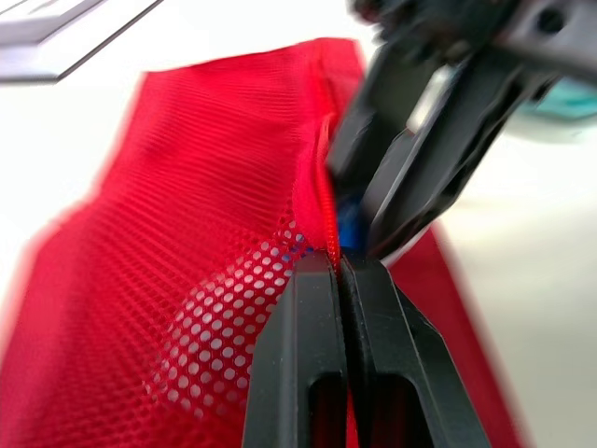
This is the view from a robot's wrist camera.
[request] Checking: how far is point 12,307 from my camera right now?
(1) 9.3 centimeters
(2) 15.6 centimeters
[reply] 2
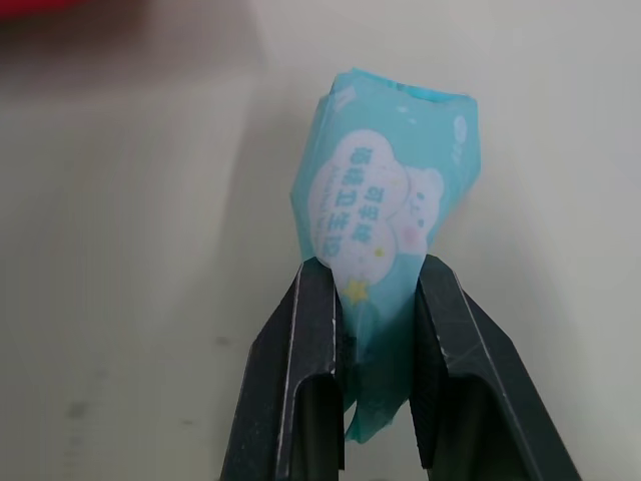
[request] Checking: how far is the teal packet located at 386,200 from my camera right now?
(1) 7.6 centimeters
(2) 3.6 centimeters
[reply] 1
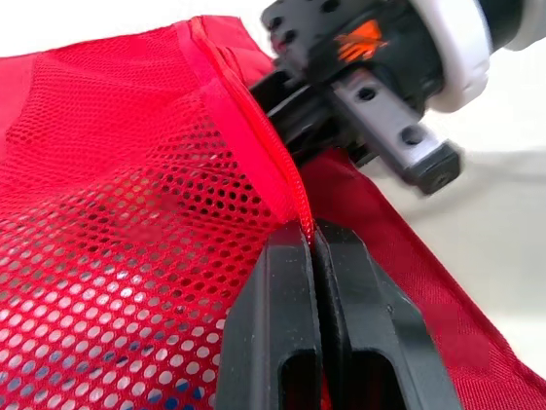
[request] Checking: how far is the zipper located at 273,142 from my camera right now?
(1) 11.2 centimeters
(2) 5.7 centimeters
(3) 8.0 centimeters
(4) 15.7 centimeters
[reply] 1
